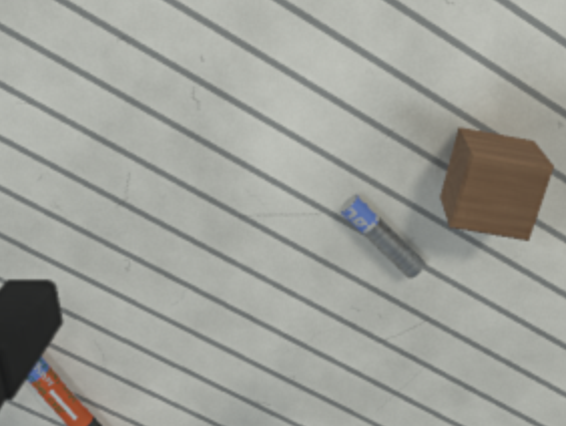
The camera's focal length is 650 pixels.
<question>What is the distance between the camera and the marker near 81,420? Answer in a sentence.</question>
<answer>The marker near 81,420 is at a depth of 333 mm.</answer>
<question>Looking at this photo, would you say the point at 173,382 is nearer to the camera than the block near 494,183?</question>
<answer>No</answer>
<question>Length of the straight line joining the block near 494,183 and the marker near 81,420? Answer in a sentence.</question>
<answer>In the real scene, the block near 494,183 and the marker near 81,420 are separated by 231 mm, point to point.</answer>
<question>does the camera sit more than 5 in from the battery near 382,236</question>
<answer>Yes</answer>
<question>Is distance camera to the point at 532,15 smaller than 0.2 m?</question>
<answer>No</answer>
